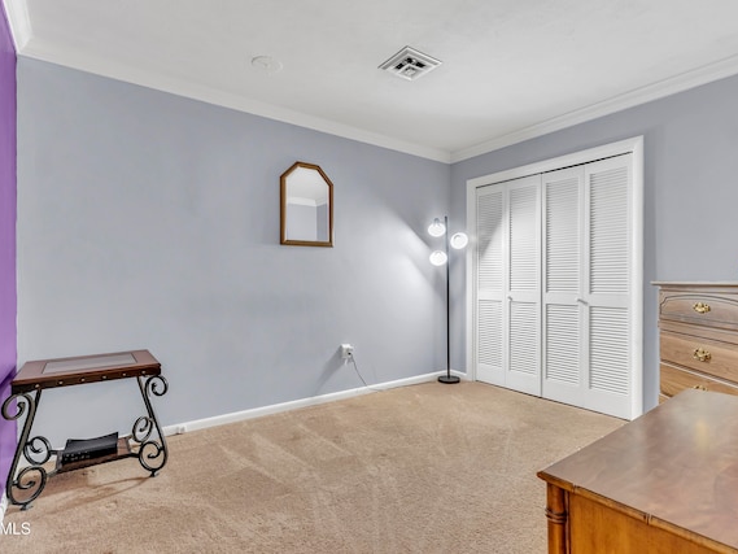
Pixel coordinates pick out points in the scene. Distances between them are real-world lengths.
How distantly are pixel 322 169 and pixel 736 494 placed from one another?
11.0 ft

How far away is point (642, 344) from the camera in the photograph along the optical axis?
118 inches

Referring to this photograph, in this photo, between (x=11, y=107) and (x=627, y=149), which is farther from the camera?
(x=627, y=149)

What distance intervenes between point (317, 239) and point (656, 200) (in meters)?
2.59

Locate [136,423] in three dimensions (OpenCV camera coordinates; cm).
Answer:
(-138, 87, 249)

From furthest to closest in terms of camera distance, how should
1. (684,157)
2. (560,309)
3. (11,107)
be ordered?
(560,309)
(684,157)
(11,107)

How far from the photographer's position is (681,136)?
110 inches

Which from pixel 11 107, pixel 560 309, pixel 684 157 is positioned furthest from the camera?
pixel 560 309

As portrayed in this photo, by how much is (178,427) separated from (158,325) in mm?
720

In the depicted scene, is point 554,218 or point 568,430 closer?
point 568,430

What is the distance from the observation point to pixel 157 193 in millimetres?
2829

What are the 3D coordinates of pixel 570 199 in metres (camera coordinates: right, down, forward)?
(1.70, -0.66, 3.46)

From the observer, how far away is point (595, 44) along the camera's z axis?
2424 millimetres

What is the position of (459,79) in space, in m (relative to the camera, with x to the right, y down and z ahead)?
(0.64, -1.38, 2.88)

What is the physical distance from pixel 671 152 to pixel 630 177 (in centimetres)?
28

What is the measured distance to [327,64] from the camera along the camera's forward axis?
2680 mm

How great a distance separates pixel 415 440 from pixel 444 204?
2615 millimetres

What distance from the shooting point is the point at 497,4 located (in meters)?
2.09

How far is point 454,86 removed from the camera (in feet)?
9.78

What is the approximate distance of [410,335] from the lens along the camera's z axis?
420cm

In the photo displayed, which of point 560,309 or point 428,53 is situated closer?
point 428,53

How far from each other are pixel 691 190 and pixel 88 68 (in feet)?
13.1

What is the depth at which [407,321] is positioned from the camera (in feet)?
13.7
